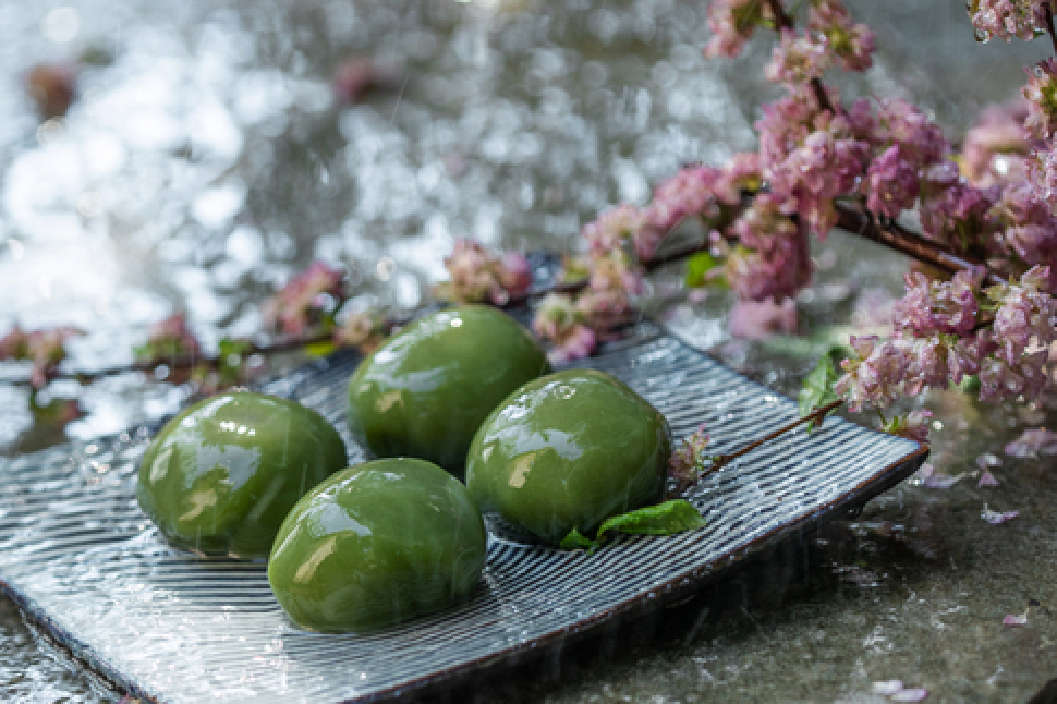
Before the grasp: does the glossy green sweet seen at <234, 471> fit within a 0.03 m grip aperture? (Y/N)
N
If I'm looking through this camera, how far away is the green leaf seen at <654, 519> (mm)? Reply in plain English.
From the viewpoint of this photo, the green leaf seen at <654, 519> is 376 mm away.
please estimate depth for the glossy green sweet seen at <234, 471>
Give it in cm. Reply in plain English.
In camera coordinates, the glossy green sweet seen at <234, 471> has a depth of 40.0 cm.
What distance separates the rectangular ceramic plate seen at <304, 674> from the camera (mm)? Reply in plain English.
From the lens, the rectangular ceramic plate seen at <304, 674> is about 357 mm away.
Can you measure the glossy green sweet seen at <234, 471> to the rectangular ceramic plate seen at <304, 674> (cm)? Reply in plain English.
distance from the glossy green sweet seen at <234, 471> to the rectangular ceramic plate seen at <304, 674> is roughly 6.0 cm
